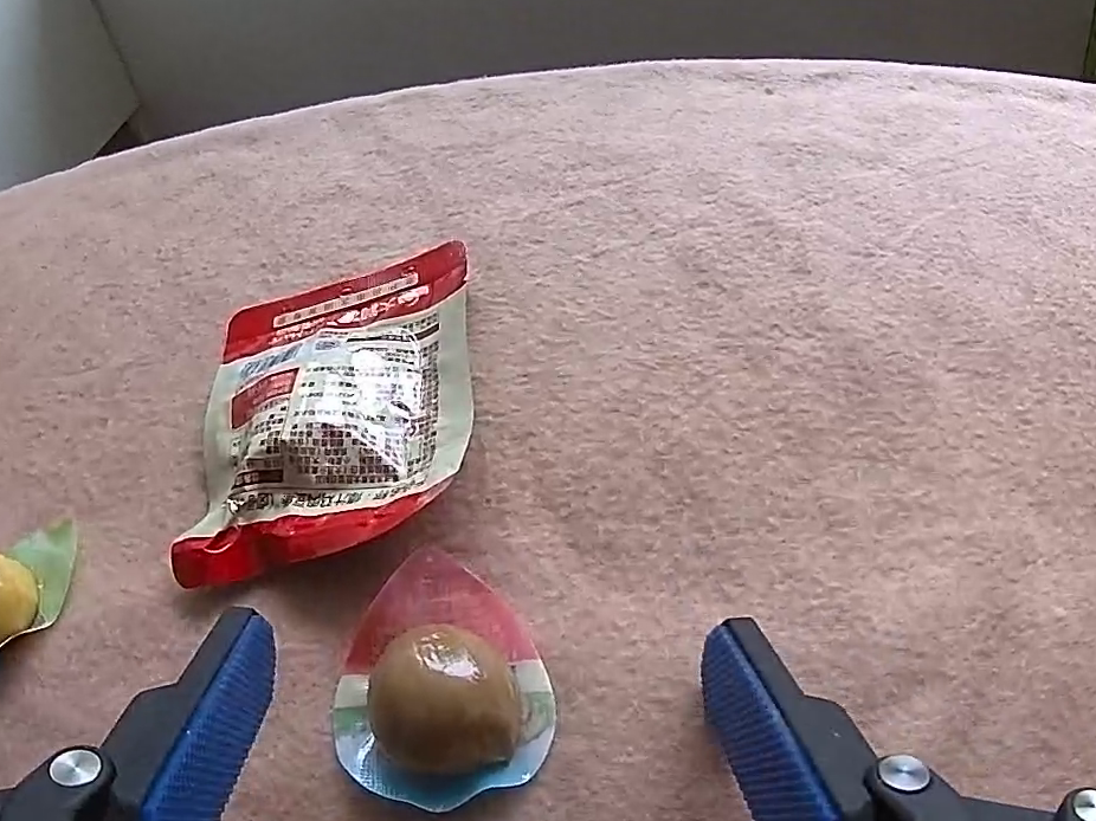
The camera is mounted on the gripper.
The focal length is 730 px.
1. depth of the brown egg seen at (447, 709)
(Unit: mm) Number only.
111
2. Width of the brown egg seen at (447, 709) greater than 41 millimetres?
no
